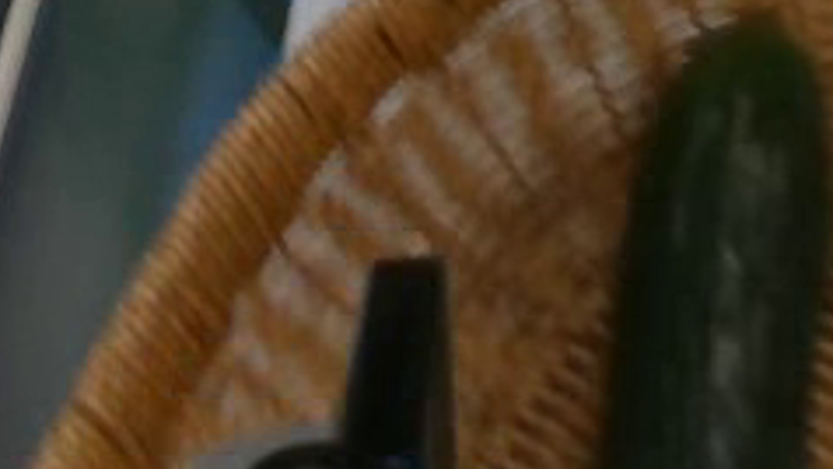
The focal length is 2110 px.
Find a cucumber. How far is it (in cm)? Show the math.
Pixel: (722, 337)
Edge pixels: (614, 327), (816, 342)
Span in the image = sqrt((816 - 614)**2 + (342 - 327)**2) = 203 px
Actual span ~ 3.7 cm
Distance from the camera = focal length * actual span / span in the image = 2110 * 3.7 / 203 = 38.5 cm
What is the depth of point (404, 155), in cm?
42.0
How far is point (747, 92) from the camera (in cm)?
40.5
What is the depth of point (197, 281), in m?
0.395
